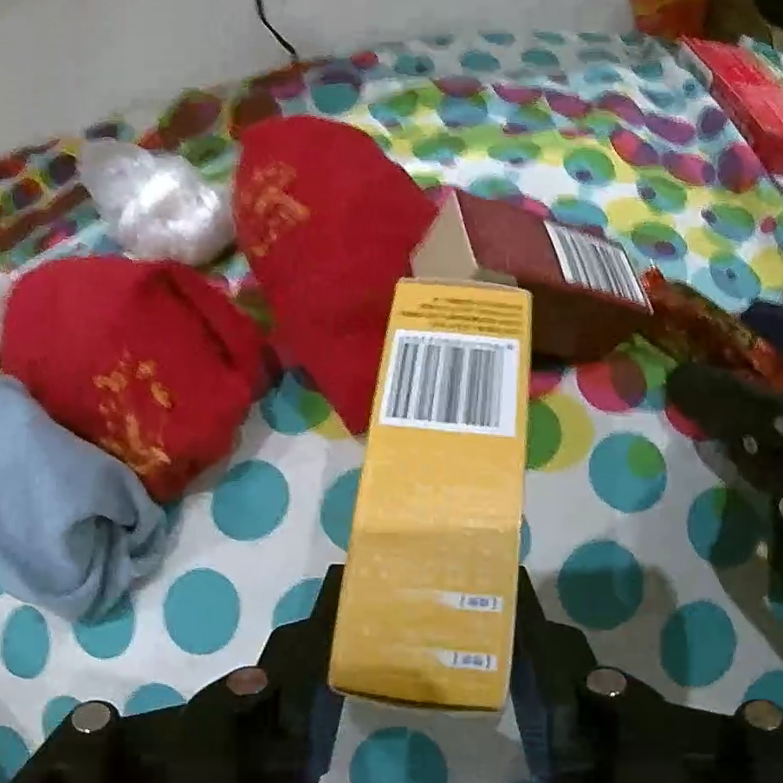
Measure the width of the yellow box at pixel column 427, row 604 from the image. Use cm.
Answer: Maybe 2.9 cm.
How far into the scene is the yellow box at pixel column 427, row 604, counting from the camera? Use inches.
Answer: 3.3 in.
